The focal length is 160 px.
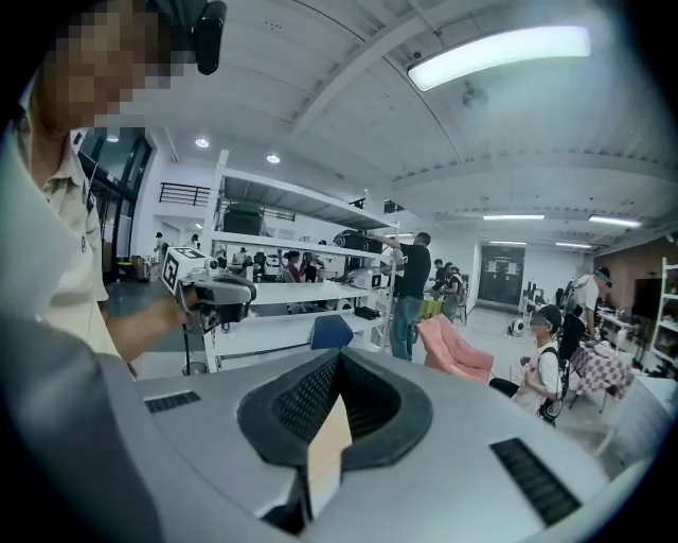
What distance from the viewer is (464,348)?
4.161ft

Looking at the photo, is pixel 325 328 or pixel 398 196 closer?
pixel 325 328

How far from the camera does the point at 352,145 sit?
6.139 ft

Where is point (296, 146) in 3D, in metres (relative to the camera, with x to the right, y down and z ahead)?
(-0.546, -1.547, 1.642)

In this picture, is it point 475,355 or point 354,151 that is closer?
point 475,355

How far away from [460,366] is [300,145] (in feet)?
9.849

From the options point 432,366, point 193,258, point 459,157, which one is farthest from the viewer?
point 459,157

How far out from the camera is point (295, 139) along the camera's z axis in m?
1.591

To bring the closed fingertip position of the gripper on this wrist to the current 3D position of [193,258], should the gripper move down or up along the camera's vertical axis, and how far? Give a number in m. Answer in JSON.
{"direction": "up", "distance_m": 0.080}

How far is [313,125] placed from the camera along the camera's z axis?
1.518 metres

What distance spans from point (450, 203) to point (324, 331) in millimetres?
3824

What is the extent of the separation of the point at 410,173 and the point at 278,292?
8.951ft

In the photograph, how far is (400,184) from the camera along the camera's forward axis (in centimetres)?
253.4

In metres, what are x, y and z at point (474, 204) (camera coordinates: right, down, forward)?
(3.017, -1.543, 2.838)

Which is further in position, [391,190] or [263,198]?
[391,190]

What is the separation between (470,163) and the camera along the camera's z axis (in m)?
1.604

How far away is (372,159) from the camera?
2.140 metres

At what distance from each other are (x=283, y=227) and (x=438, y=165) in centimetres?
698.3

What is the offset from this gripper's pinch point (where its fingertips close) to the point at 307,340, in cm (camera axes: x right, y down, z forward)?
(-28.2, 55.4, 123.4)

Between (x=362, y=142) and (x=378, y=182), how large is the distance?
0.800 metres

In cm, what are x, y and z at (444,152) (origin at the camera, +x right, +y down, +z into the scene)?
(139.7, -161.7, 162.8)

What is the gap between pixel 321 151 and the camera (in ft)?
5.954

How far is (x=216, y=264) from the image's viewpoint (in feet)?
0.926

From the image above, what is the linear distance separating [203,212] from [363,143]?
6919 millimetres

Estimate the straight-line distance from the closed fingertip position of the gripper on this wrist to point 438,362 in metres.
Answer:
1.344

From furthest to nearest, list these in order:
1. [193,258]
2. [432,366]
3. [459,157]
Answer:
1. [459,157]
2. [432,366]
3. [193,258]

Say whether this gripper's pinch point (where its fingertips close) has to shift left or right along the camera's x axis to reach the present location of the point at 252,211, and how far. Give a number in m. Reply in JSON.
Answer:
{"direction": "left", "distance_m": 0.648}
